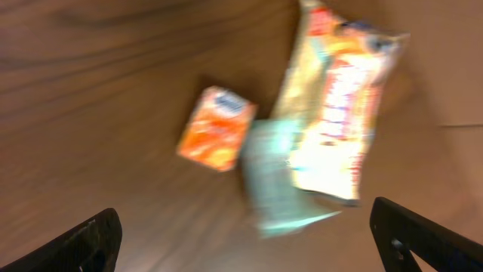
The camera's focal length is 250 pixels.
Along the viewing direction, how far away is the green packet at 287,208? 0.273 metres
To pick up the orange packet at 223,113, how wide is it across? 0.057 metres
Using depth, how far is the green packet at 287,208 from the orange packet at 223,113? 0.128 metres
